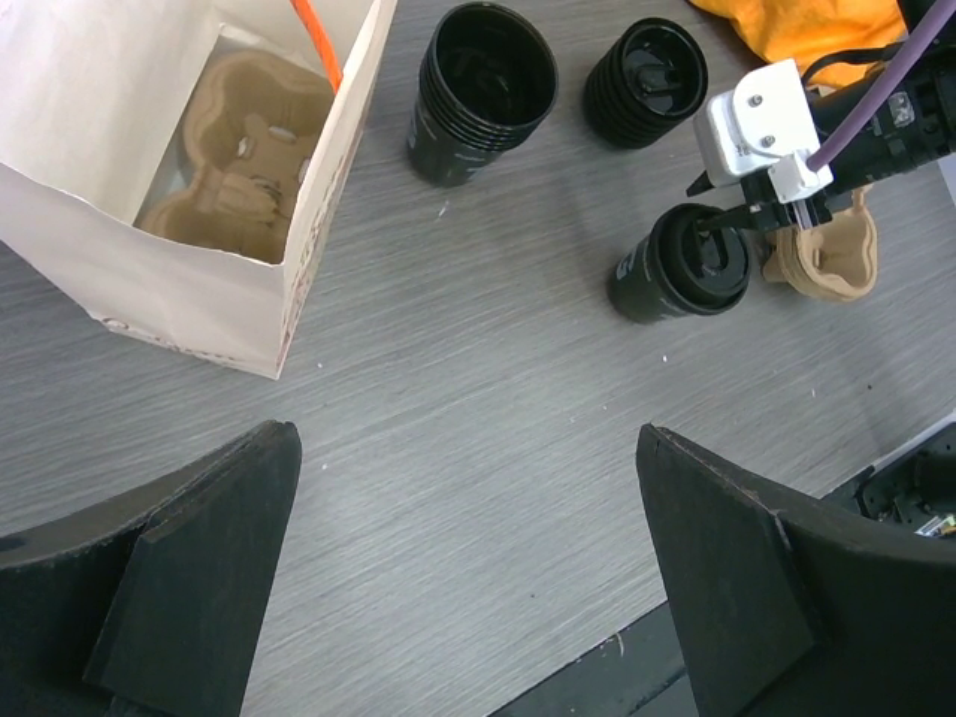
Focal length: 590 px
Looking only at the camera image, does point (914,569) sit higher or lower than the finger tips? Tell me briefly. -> Point (914,569) is lower in the camera image.
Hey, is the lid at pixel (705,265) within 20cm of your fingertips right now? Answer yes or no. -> No
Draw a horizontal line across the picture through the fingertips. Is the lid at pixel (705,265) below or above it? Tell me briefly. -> In the picture, the lid at pixel (705,265) is above the fingertips.
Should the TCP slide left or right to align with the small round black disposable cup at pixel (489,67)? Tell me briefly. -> Right, as far as I can tell.
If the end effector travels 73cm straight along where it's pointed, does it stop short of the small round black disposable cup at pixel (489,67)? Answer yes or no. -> No
